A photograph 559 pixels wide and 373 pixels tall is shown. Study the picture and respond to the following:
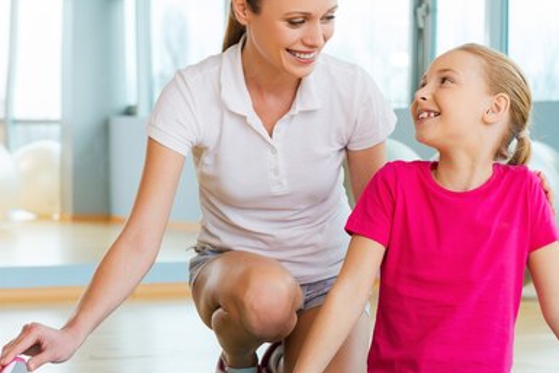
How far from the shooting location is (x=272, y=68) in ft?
7.54

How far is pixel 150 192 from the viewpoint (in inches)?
85.5

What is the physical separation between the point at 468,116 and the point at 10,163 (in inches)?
135

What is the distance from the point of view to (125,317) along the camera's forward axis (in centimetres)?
451

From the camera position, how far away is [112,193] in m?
5.66

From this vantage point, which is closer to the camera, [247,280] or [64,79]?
[247,280]

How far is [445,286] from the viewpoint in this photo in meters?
2.08

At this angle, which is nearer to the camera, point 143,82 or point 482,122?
point 482,122

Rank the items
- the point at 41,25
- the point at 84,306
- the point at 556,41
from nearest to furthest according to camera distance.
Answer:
the point at 84,306 < the point at 41,25 < the point at 556,41

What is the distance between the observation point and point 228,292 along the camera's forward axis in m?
2.27

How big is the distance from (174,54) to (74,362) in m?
2.60

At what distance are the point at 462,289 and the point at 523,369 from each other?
1.34 metres

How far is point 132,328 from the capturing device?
13.8ft

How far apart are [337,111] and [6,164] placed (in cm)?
311

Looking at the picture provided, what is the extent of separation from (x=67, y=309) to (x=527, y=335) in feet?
5.59

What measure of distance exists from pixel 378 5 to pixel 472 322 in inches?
170

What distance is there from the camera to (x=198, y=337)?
158 inches

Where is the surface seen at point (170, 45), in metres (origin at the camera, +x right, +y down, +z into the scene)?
(-0.48, -0.62, 5.85)

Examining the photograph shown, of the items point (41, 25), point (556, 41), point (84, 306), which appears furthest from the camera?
point (556, 41)

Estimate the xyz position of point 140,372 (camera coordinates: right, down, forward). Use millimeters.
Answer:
(-351, 469, 3325)

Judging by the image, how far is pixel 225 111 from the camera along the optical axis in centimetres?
229

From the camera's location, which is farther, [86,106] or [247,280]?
[86,106]

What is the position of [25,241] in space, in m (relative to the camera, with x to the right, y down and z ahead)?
(-1.00, 0.22, 5.25)
